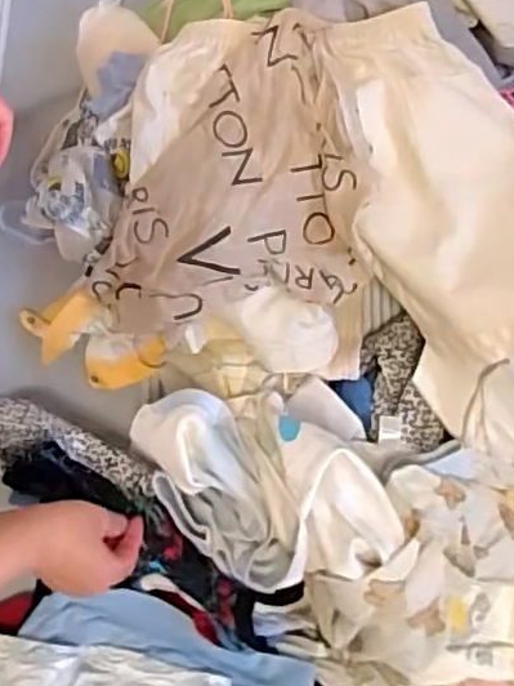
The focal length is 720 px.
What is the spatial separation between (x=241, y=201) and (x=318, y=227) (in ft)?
0.285

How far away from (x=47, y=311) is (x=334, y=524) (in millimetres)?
349

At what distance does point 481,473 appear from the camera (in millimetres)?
744

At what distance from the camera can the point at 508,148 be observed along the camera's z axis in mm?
713

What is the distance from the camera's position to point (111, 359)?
0.775 m

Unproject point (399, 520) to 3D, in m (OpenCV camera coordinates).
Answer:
(0.116, 0.137, 0.669)

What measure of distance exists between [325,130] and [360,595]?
39.7 centimetres

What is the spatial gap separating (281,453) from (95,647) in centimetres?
25.4

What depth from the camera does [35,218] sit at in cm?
74.9

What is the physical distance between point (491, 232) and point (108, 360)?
0.406 m

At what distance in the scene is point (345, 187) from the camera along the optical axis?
26.73 inches

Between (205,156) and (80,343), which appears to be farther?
(80,343)

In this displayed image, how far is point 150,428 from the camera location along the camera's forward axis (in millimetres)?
678

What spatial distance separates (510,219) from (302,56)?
257mm

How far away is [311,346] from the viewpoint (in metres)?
0.731

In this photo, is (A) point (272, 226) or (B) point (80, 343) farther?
(B) point (80, 343)

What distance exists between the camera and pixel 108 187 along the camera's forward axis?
27.08 inches

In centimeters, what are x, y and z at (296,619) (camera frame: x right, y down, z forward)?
(3.2, 23.5, 73.5)

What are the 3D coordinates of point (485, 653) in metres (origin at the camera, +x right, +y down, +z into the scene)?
(0.202, 0.264, 0.759)

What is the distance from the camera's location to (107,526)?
0.619 m

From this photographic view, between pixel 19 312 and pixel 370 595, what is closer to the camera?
pixel 370 595
